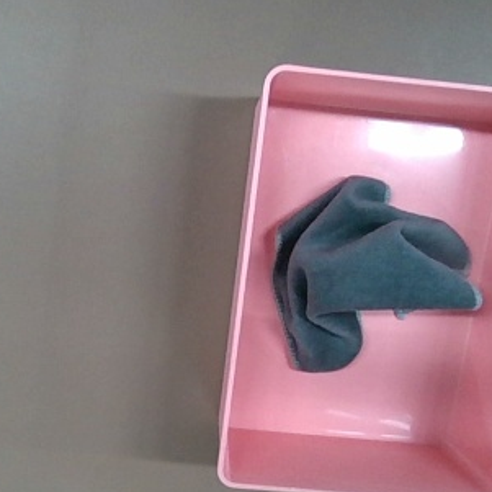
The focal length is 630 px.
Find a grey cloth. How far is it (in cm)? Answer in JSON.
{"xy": [352, 254], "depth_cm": 50.6}
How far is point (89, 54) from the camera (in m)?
0.533
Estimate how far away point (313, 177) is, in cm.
55.5
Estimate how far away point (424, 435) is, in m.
0.603
